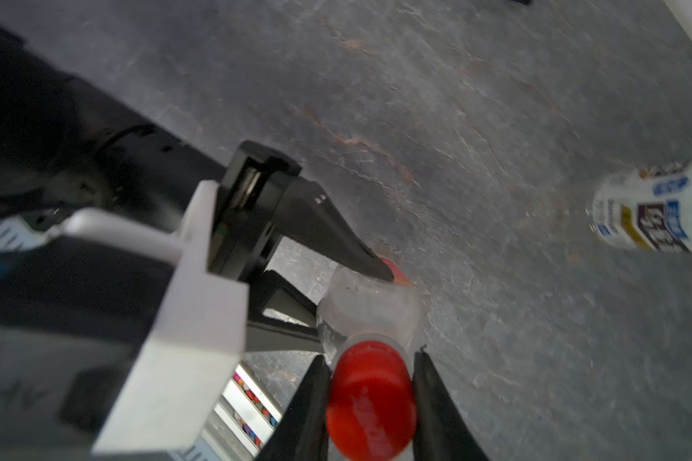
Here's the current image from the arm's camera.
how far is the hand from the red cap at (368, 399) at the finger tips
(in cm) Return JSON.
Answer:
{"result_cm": 2.2}
